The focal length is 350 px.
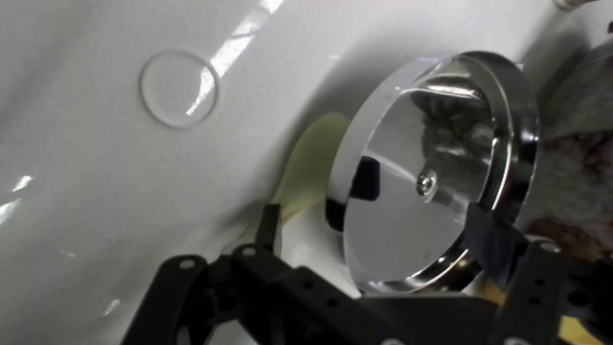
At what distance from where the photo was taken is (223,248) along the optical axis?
0.152 metres

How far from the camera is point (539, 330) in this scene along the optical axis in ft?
0.241

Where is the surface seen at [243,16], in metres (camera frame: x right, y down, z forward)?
(-0.025, -0.060, 0.133)

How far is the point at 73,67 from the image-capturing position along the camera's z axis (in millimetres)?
111

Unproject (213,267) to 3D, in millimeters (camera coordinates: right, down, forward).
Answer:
(-31, 30, 115)

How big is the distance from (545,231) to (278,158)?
0.722ft

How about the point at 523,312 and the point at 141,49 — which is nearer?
the point at 523,312

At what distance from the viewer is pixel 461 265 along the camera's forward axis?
0.211 metres

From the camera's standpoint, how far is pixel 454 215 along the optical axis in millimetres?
208

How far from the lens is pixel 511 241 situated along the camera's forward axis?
12.6 cm

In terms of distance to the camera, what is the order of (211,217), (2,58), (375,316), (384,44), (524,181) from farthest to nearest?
1. (524,181)
2. (384,44)
3. (211,217)
4. (2,58)
5. (375,316)

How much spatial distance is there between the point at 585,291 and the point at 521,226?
7.25 inches

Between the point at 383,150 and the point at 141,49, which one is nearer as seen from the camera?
the point at 141,49

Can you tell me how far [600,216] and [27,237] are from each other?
0.926ft

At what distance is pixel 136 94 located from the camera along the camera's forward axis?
0.122 meters

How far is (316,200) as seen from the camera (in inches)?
6.69

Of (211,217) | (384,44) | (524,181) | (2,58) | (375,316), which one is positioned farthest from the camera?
(524,181)

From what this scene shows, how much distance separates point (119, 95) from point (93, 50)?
0.050ft

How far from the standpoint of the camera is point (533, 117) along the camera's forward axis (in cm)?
18.9

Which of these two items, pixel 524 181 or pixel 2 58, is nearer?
pixel 2 58

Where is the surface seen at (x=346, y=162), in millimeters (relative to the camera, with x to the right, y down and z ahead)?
(16, -5, 143)

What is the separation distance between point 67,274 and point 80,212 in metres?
0.024

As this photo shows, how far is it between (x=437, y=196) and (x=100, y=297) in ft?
0.558
